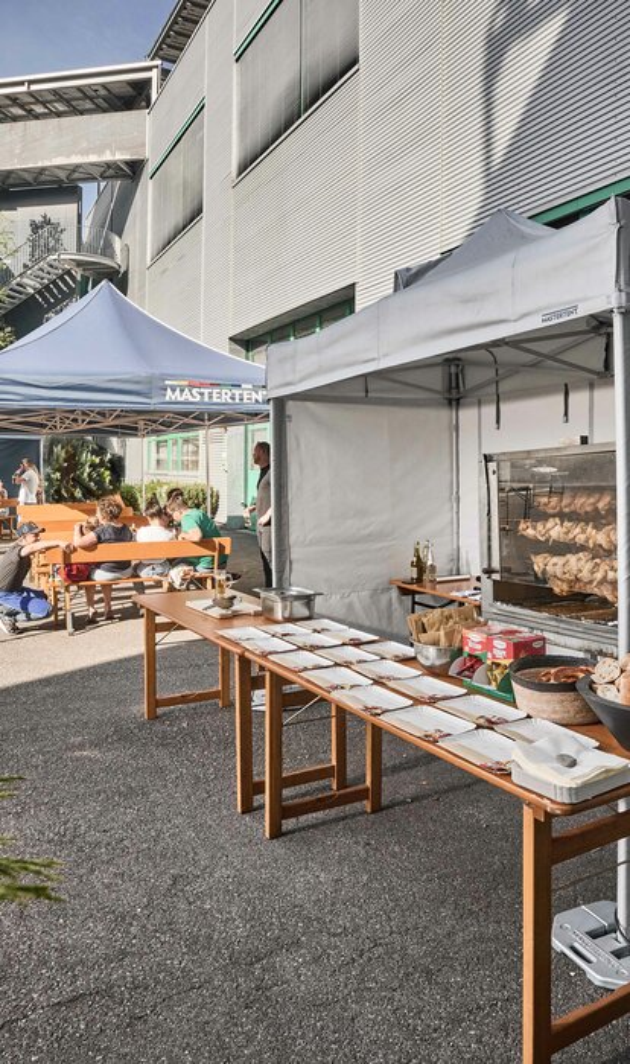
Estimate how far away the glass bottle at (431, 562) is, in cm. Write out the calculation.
Opposite edges: (430, 542), (430, 582)
Real size ≈ 31.3 cm
Size in the image = 582 - 542 = 40 px
Focal length ≈ 770 px
Depth = focal length · real size / size in the image = 770 · 31.3 / 40 = 602.5 cm
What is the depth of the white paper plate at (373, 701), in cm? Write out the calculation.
Opposite edges: (334, 694), (412, 704)
Real size ≈ 26.9 cm
Size in the image = √((412 - 334)² + (704 - 694)²) = 79 px
Depth = focal length · real size / size in the image = 770 · 26.9 / 79 = 262.2 cm
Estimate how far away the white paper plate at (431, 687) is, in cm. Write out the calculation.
Opposite edges: (386, 683), (466, 692)
Real size ≈ 29.2 cm
Size in the image = √((466 - 386)² + (692 - 683)²) = 81 px
Depth = focal length · real size / size in the image = 770 · 29.2 / 81 = 277.6 cm
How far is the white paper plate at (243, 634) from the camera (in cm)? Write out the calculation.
Opposite edges: (221, 636), (260, 630)
Real size ≈ 19.1 cm
Size in the image = √((260 - 221)² + (636 - 630)²) = 39 px
Depth = focal length · real size / size in the image = 770 · 19.1 / 39 = 377.1 cm
